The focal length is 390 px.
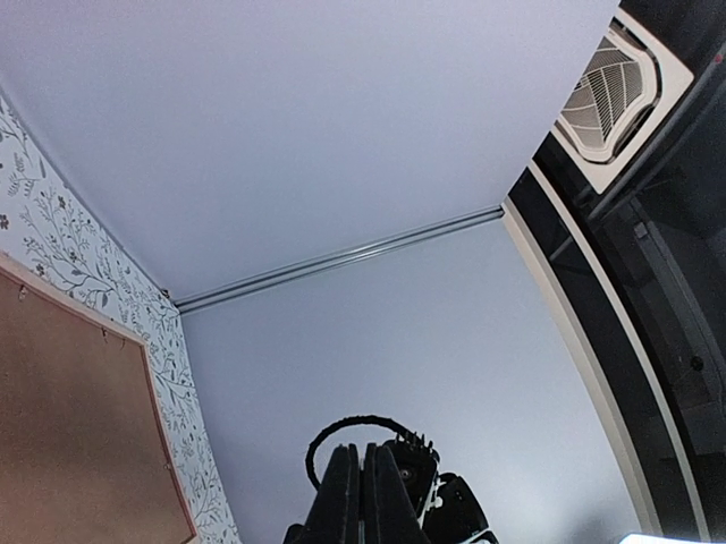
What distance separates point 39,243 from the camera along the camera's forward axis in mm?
333

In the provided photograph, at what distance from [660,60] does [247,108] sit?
1.91 m

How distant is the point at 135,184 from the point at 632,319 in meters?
2.50

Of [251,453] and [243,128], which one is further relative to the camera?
[251,453]

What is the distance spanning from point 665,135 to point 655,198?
78.3 cm

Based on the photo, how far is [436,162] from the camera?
797 mm

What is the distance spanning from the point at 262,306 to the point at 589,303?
8.438ft

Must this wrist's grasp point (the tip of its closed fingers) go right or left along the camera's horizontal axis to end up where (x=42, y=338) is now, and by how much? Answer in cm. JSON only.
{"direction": "left", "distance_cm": 31.0}

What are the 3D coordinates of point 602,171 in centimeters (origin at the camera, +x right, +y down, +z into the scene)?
(147.2, -57.4, 197.6)

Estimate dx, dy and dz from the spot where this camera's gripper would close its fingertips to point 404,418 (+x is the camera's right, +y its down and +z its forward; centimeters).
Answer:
(10.2, 29.4, 73.6)

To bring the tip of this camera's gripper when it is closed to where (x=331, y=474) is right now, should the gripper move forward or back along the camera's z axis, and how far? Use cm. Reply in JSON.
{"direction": "back", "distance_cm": 1.7}

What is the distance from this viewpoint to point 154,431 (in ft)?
1.55

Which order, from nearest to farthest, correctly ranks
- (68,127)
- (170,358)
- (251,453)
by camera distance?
(68,127) → (170,358) → (251,453)

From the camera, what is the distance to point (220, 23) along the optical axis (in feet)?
1.21

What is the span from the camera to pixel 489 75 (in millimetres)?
603

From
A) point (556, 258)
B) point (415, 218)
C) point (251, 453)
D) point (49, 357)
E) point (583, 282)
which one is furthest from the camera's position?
point (556, 258)

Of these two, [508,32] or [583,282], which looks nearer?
[508,32]

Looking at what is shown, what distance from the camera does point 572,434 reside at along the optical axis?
2.679ft

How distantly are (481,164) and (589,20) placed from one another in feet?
1.39

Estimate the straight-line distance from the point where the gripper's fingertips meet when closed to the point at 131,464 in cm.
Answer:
43.1

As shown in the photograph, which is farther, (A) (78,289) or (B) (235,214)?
(B) (235,214)

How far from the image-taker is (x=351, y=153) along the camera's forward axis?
675 mm

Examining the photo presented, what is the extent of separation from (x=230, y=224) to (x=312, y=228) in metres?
0.19

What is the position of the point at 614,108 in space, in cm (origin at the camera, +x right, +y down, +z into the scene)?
(138.8, -86.4, 167.2)

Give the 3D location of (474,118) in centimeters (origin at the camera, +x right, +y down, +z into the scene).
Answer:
(22.8, -29.4, 70.5)

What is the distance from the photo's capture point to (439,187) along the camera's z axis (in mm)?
895

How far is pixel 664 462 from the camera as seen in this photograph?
6.137 feet
